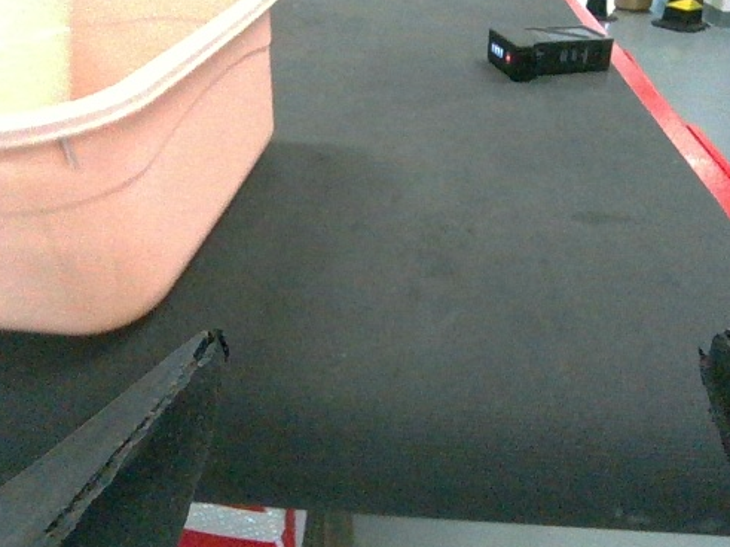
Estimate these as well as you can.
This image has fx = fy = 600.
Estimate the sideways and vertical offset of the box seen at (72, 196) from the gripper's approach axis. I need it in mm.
left 160 millimetres, then down 56 millimetres

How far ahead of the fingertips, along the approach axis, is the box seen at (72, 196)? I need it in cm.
about 15.3 centimetres

